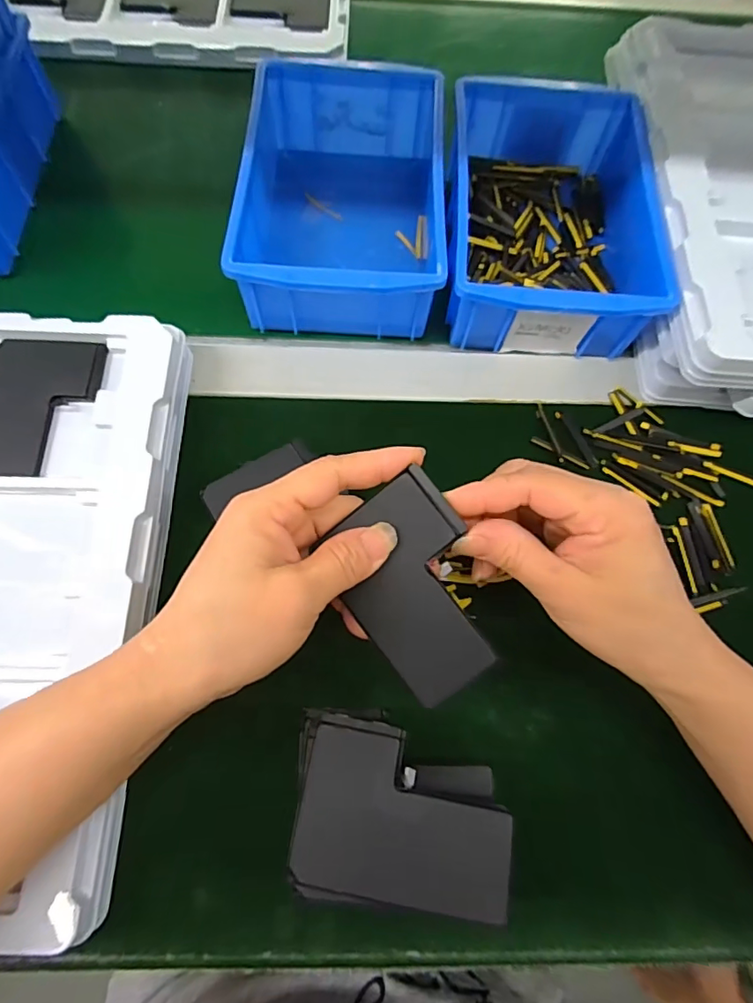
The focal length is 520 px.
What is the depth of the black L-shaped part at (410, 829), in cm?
21.9
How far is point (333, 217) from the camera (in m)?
0.334
